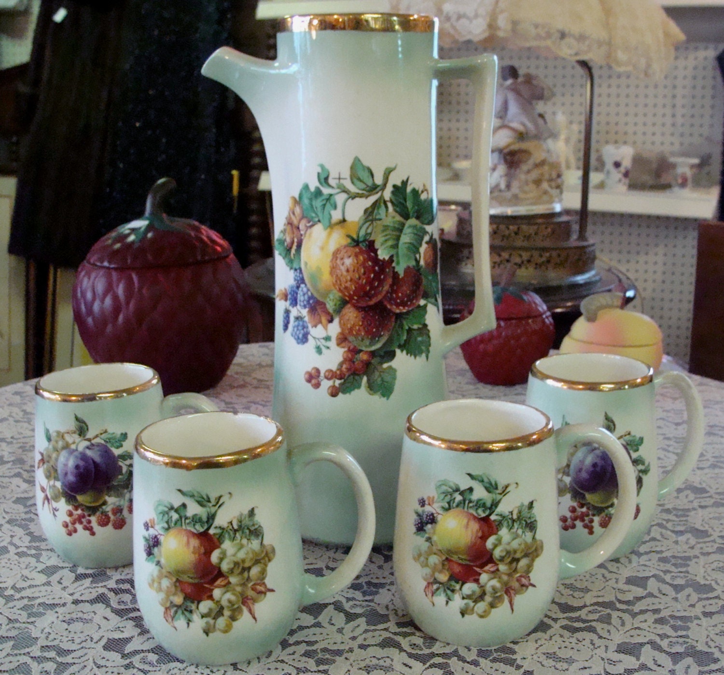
Any idea how wide the ceramic mug at (229, 534) is?
Options: 11.5 centimeters | 22.8 centimeters | 45.0 centimeters | 5.8 centimeters

11.5 centimeters

How far does the ceramic pitcher at (357, 239) lie from the point of view of this shot?
Options: 151.3 centimeters | 70.4 centimeters

70.4 centimeters

Estimate the distance from the camera to the red jar lid at (158, 239).
Options: 50.5 centimeters | 95.8 centimeters

95.8 centimeters

real length of the red jar lid at (158, 239)?
Options: 6.4 centimeters | 9.8 centimeters

9.8 centimeters

Quick question, how long is the pitcher handle at (478, 187)?
Options: 8.1 centimeters | 16.4 centimeters | 4.0 centimeters

16.4 centimeters

